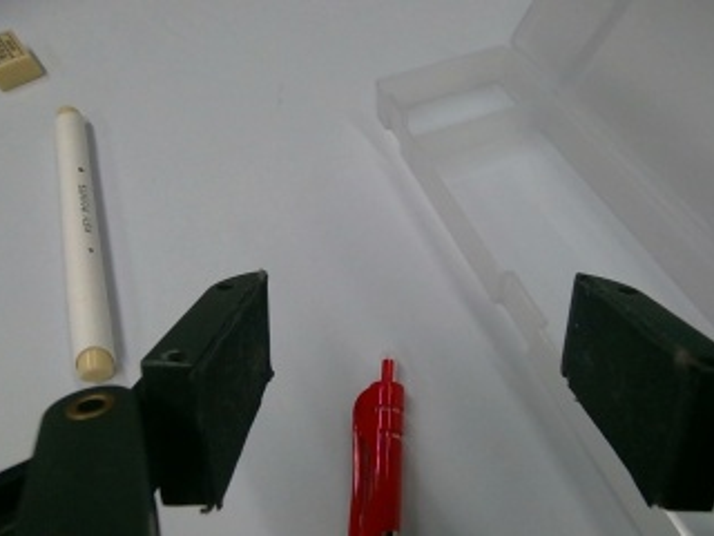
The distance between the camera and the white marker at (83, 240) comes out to 192 millimeters.
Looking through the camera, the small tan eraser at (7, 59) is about 260 millimeters away.
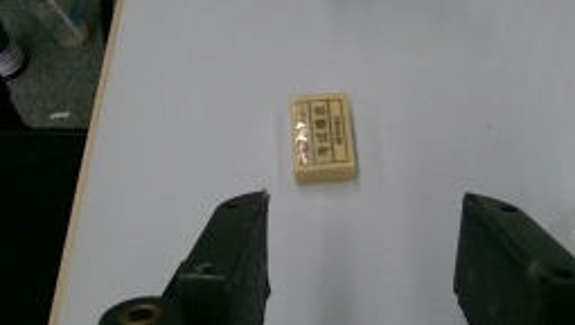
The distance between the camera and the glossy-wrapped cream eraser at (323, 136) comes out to 186 millimeters.
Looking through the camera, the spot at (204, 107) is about 209 millimeters away.
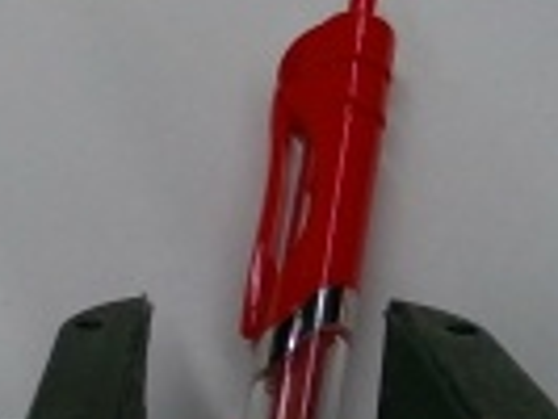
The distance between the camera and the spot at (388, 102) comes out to 143 millimeters.
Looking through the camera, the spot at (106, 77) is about 139 millimeters away.
